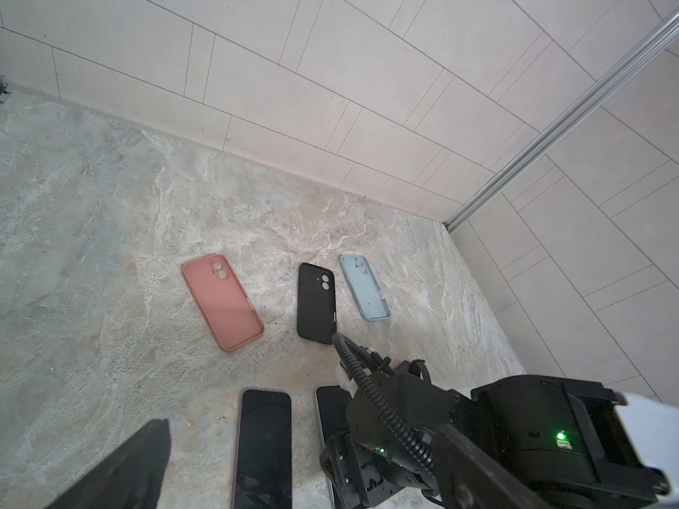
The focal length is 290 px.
| closest to lens, the point at (226, 393) or the pale-rimmed phone at (330, 409) | the point at (226, 393) |
| the point at (588, 274) camera range | 0.77 m |
| dist the pale-rimmed phone at (330, 409) to the point at (126, 65) | 0.66 m |
| range the point at (226, 393) to the point at (629, 434) | 0.37 m |
| distance between the point at (77, 453) and the point at (588, 274) | 1.01 m |
| the point at (622, 143) depth (from camera) | 0.77 m |
